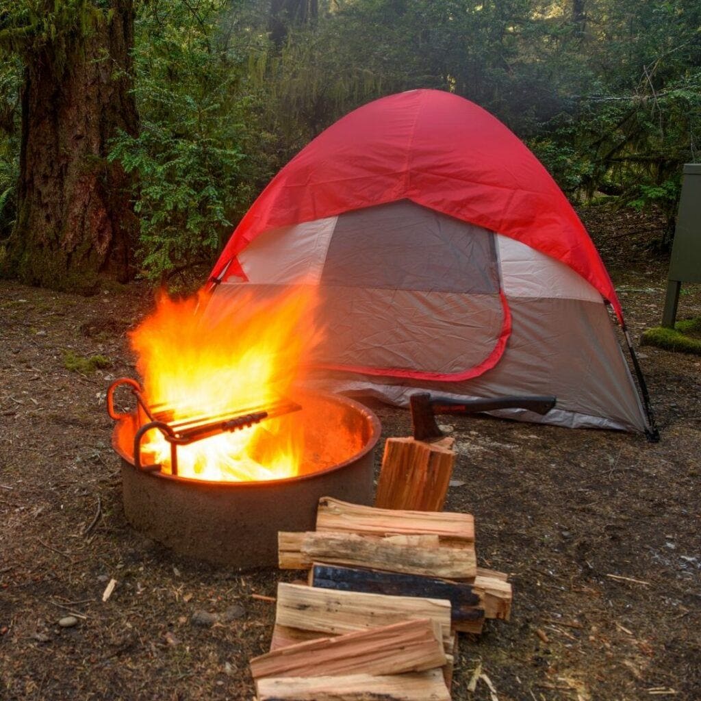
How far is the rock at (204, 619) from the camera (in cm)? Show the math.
Opposite edges: (191, 616), (217, 621)
Physical size ≈ 9.9 cm
Size in pixels = √((217 - 191)² + (621 - 616)²) = 26 px
Focal length ≈ 640 px
Distance from the camera = focal length × physical size / size in pixels = 640 × 9.9 / 26 = 243.7 cm
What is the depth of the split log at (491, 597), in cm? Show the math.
Opposite edges: (493, 570), (493, 619)
Physical size ≈ 17.9 cm
Size in pixels = 619 - 570 = 49 px
Distance from the camera = focal length × physical size / size in pixels = 640 × 17.9 / 49 = 233.8 cm
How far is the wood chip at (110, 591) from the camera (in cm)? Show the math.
Opposite edges: (115, 579), (102, 601)
Physical size ≈ 10.1 cm
Size in pixels = √((115 - 102)² + (601 - 579)²) = 26 px
Distance from the camera = focal length × physical size / size in pixels = 640 × 10.1 / 26 = 248.6 cm
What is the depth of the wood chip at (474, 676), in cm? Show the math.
Opposite edges: (481, 663), (469, 691)
Physical size ≈ 10.4 cm
Size in pixels = √((481 - 469)² + (691 - 663)²) = 30 px
Distance from the camera = focal length × physical size / size in pixels = 640 × 10.4 / 30 = 221.9 cm
